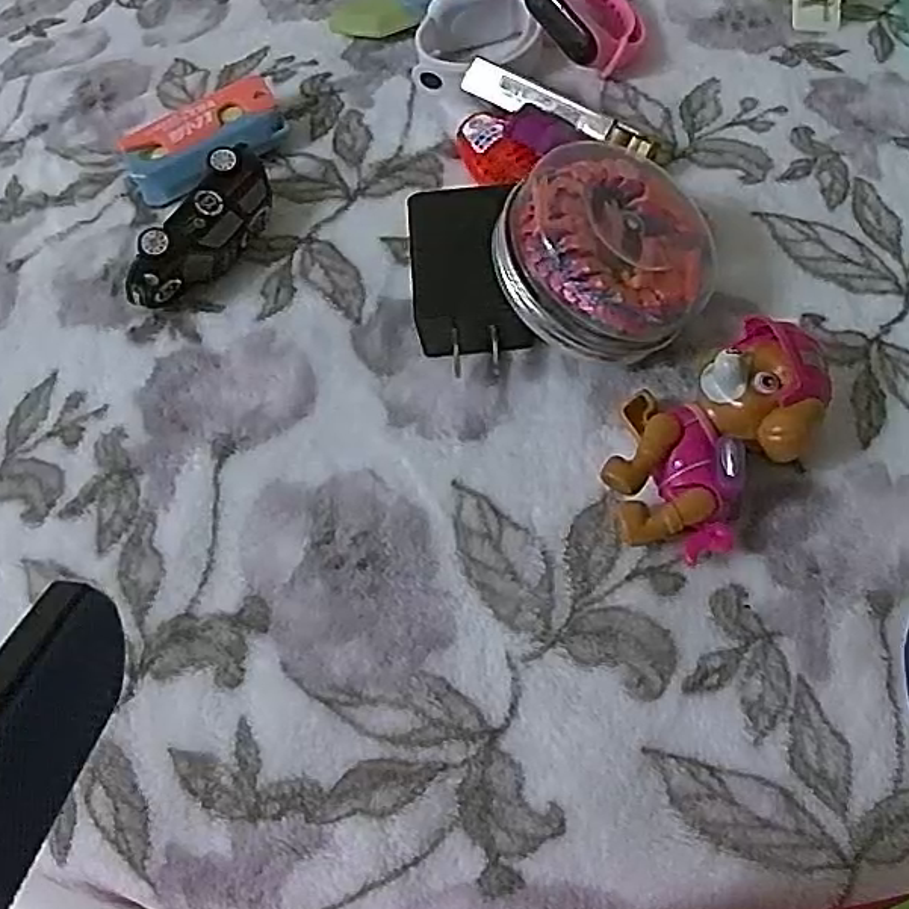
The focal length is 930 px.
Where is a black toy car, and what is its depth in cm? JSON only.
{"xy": [200, 230], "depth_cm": 32.9}
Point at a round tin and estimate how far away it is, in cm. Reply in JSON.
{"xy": [608, 248], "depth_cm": 28.9}
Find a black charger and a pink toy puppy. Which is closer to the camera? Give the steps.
Black charger: pixel (462, 271), depth ≈ 30.5 cm
Pink toy puppy: pixel (719, 445), depth ≈ 25.8 cm
Compare the depths: 25.8 < 30.5
Answer: pink toy puppy
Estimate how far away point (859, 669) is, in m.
0.238
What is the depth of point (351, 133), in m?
0.390
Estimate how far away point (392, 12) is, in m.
0.422
